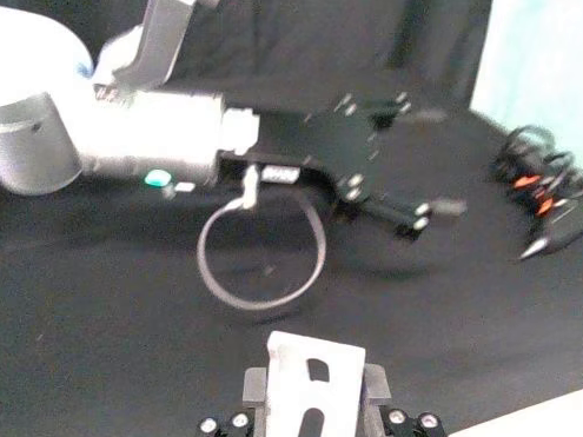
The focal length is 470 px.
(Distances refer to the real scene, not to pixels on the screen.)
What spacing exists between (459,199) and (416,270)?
120 millimetres

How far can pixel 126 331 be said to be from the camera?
30.5cm

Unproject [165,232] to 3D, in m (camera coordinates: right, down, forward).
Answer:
(-0.106, 0.012, 0.388)

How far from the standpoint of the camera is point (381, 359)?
0.300 m

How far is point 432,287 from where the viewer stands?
0.355m

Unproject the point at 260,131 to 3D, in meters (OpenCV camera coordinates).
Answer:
(-0.019, -0.052, 0.280)

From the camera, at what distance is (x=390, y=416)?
16.1 cm

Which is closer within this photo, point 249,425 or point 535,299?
point 249,425

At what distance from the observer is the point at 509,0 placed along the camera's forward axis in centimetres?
88.4

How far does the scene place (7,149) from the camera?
25.1 cm

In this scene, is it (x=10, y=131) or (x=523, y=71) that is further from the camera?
(x=523, y=71)

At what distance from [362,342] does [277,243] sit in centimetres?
11.3

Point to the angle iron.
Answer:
(310, 414)

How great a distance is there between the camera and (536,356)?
31.0 cm

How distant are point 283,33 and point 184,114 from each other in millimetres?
553

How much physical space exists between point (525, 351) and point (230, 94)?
0.494 m

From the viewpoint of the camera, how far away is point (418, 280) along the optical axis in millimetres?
360
